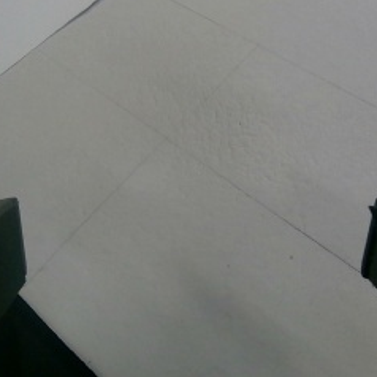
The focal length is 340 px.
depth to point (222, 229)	17.1 cm
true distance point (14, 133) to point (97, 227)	7.7 cm
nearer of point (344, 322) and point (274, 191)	Point (344, 322)
